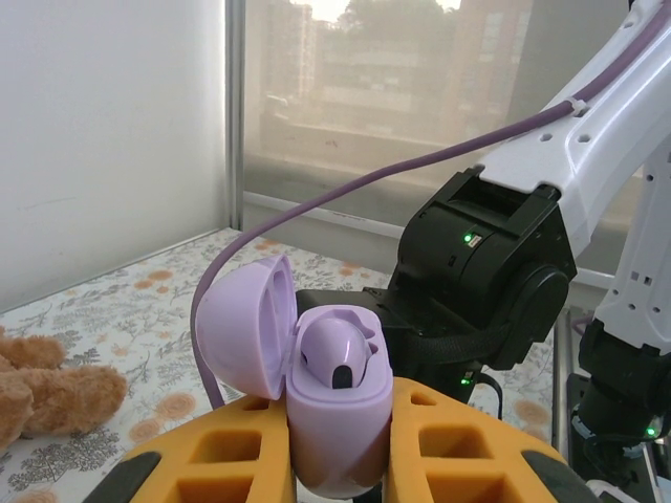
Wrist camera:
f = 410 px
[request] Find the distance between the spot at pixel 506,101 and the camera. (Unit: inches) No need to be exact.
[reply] 29
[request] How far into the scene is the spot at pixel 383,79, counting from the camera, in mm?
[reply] 817
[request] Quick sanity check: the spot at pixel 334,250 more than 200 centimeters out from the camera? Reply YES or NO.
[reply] NO.
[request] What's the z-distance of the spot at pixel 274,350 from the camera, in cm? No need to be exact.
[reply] 8
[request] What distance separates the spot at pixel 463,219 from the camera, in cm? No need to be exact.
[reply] 22
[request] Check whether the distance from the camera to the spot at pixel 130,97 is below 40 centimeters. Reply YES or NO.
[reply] NO.
